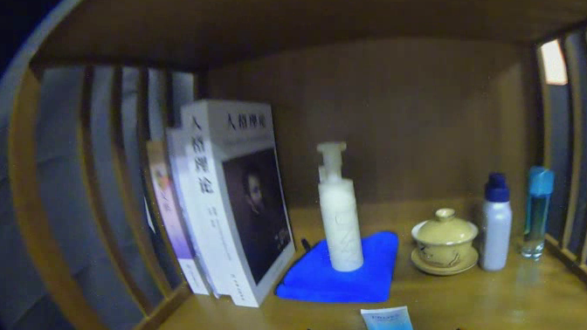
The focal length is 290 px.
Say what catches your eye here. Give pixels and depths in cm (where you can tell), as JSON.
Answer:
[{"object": "folded blue cloth", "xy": [342, 281], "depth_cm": 29.5}, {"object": "wooden tabletop", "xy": [517, 310], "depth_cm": 18.2}, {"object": "white bottle", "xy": [495, 227], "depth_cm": 25.1}, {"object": "clear blue bottle", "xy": [536, 210]}]

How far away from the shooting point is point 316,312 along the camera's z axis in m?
0.273

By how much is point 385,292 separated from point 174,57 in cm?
43.5

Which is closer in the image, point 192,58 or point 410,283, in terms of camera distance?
point 410,283

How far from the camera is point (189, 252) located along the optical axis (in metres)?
0.338

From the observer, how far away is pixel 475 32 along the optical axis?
0.970 ft

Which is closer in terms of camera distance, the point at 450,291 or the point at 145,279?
the point at 450,291

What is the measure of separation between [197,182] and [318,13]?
0.782 feet

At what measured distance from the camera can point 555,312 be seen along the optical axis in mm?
152

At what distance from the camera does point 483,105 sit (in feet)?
1.111

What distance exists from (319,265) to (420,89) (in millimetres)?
309

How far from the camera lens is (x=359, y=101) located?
0.397m

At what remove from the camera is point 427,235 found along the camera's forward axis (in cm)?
29.4

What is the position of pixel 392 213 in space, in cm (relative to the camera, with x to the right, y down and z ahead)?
(14.8, 8.2, 40.5)

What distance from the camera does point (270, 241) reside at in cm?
37.3

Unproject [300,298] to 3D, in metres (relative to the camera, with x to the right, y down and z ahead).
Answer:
(-0.001, 0.175, 0.302)

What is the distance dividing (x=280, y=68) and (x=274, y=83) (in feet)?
0.092

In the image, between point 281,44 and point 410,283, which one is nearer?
point 410,283
